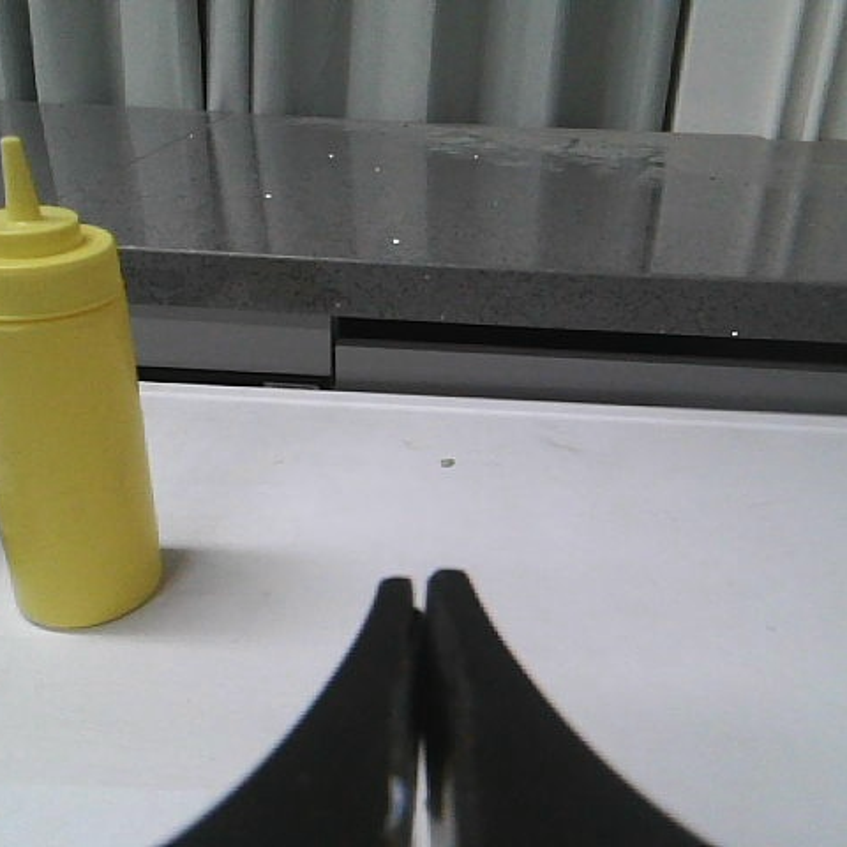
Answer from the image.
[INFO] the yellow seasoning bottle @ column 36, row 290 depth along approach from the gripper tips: 20.1cm
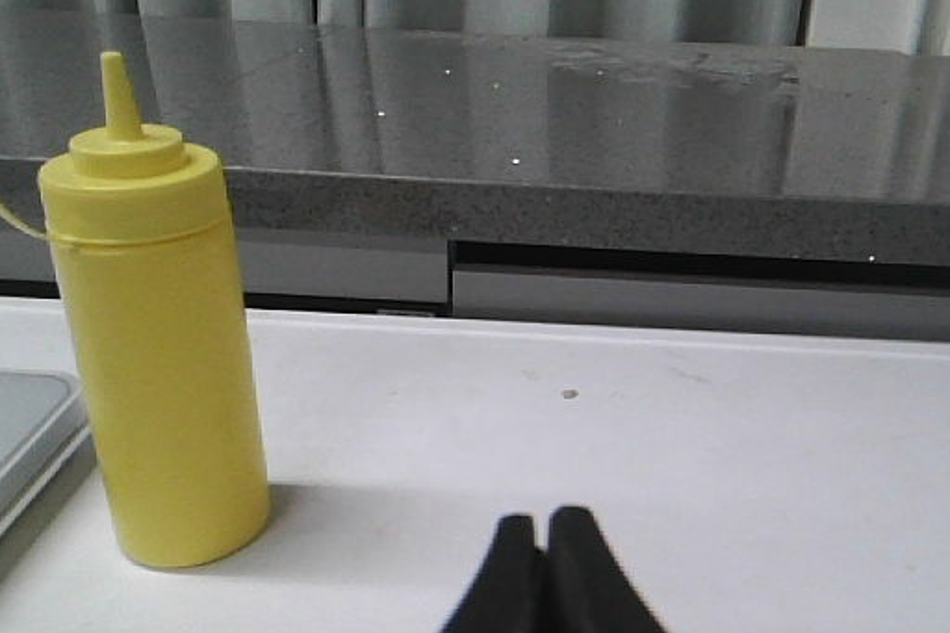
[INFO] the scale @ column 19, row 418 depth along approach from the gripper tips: 26.9cm
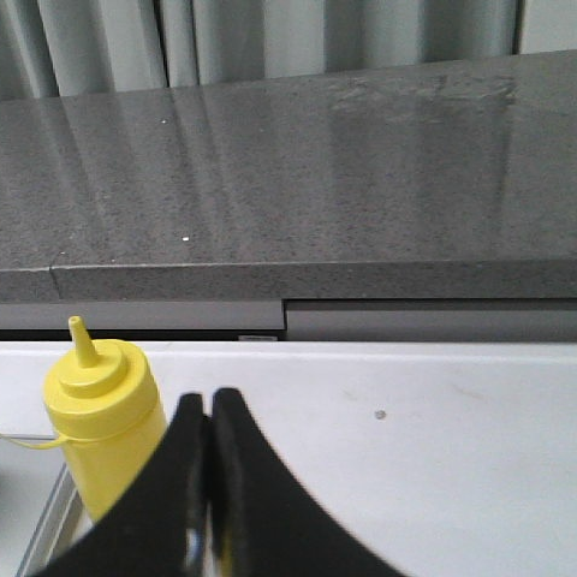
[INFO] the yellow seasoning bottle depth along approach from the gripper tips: 17.3cm
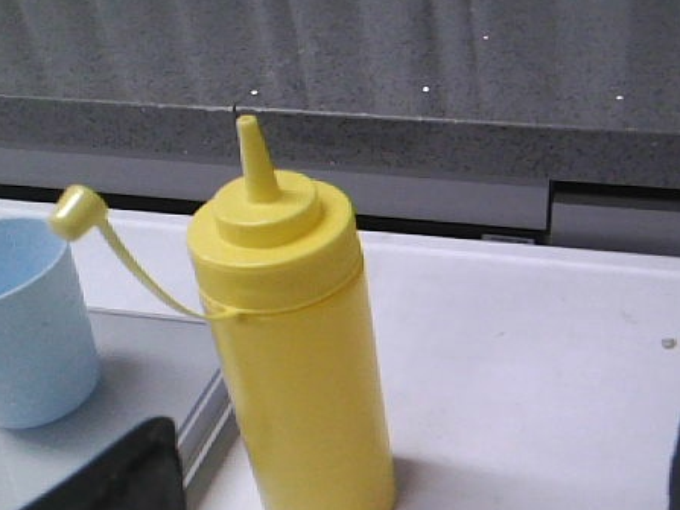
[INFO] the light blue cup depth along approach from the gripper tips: 20.1cm
